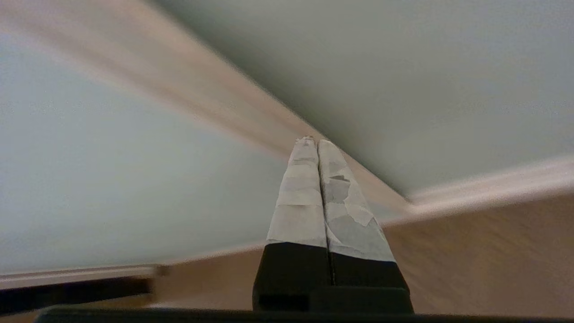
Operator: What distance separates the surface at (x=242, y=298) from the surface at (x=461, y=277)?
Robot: The distance is about 61.9 cm.
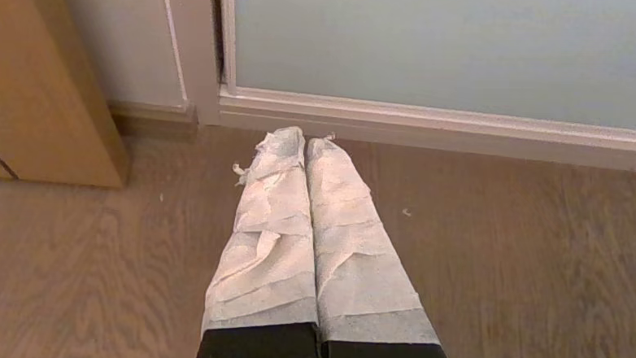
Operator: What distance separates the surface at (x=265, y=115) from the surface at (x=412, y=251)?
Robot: The distance is about 29.9 cm.
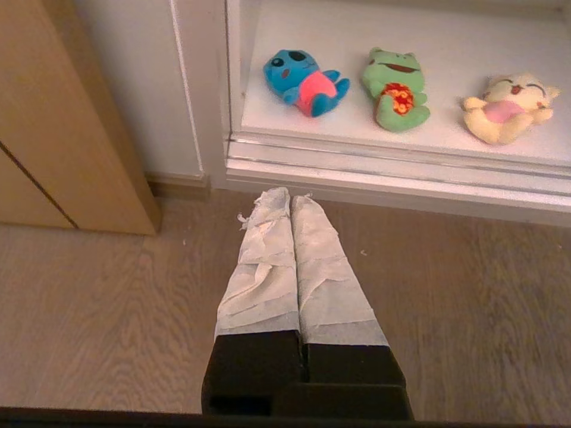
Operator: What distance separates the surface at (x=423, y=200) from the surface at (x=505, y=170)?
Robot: The distance is about 18.4 cm.
